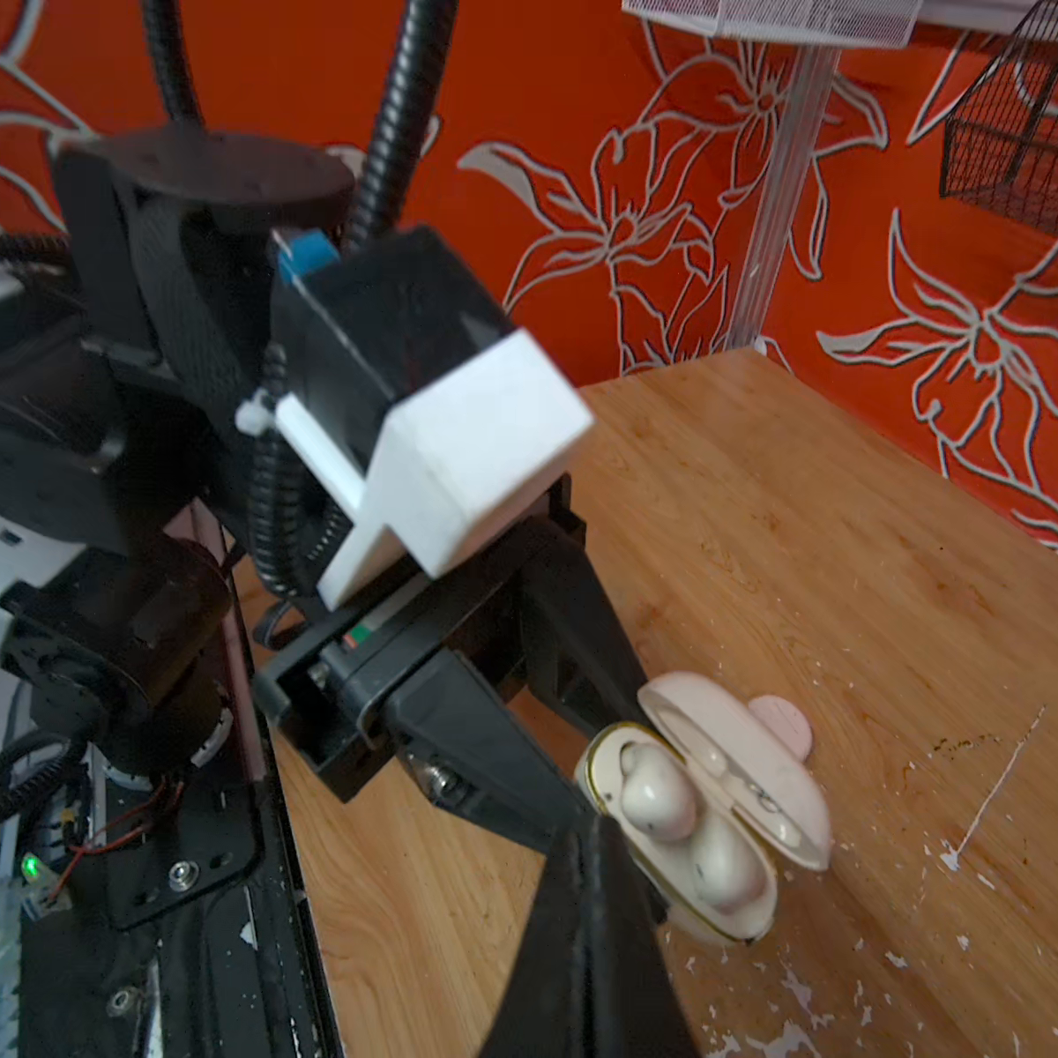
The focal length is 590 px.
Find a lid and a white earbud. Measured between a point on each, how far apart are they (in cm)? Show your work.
Lid: pixel (698, 714), depth ≈ 14.2 cm
White earbud: pixel (657, 795), depth ≈ 13.0 cm
Offset in the image plane ≈ 1.7 cm
Depth offset = 14.2 - 13.0 = 1.2 cm
Straight-line distance = sqrt(offset in the image plane^2 + depth offset^2) = sqrt(1.7^2 + 1.2^2) = 2.1 cm
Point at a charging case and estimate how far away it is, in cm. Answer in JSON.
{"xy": [757, 787], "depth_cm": 13.8}
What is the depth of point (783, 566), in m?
0.557
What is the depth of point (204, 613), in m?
0.313
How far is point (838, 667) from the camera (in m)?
0.477
